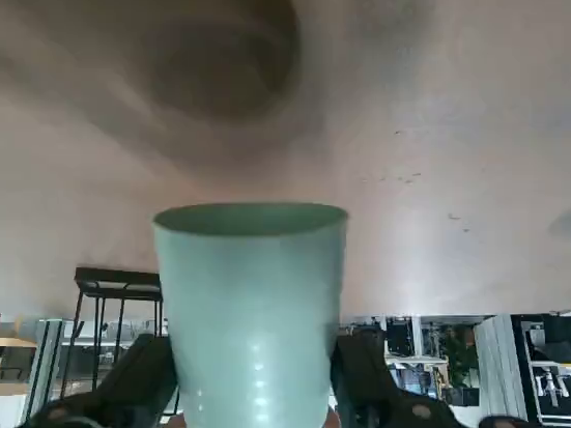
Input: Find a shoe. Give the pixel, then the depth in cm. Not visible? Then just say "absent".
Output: absent
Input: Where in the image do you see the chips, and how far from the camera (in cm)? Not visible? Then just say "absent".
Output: absent
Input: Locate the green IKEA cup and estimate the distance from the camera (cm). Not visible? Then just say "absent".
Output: (252, 329), 11 cm
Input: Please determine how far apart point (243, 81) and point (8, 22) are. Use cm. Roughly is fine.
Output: approximately 7 cm
